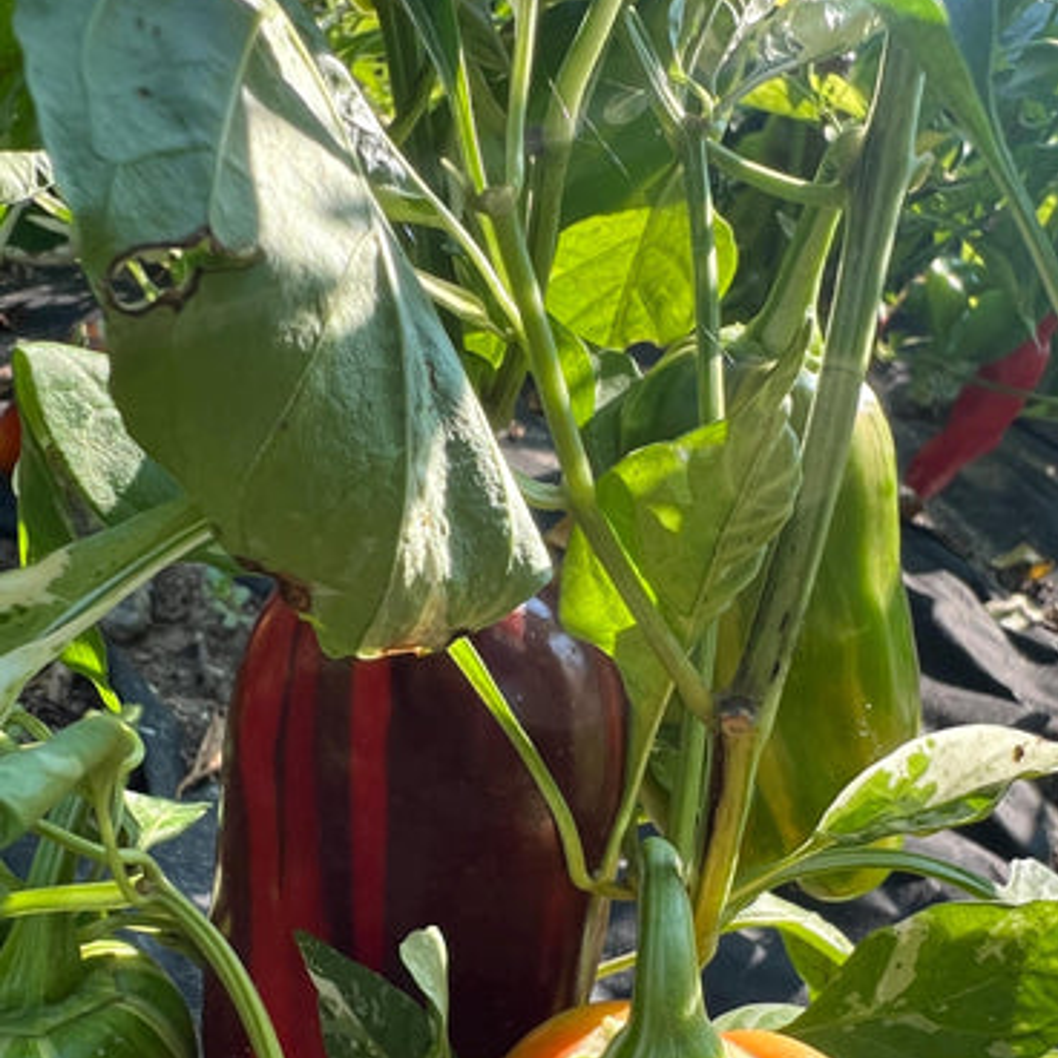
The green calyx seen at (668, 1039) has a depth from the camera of 16.1 in.
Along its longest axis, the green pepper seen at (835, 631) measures 4.7 in.
